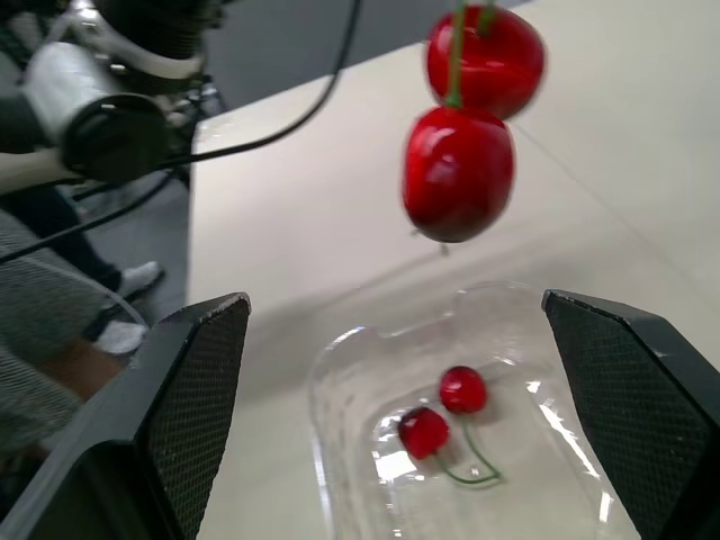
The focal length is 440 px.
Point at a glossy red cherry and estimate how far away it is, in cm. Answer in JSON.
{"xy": [423, 430], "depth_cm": 26.2}
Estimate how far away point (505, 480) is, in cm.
24.5
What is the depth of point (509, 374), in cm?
28.7
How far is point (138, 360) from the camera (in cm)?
6.6
